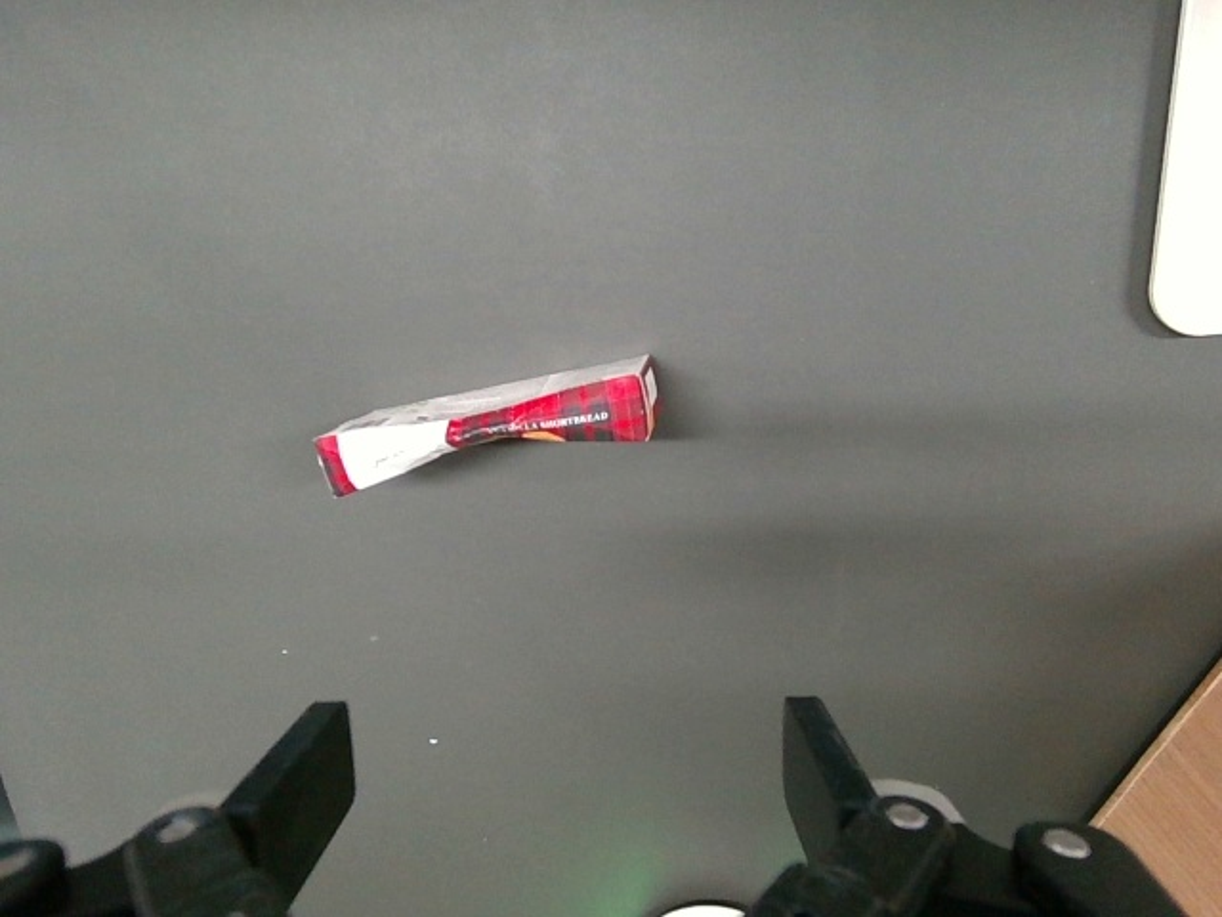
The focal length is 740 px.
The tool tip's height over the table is 15.4 inches.
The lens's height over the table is 20.9 inches.
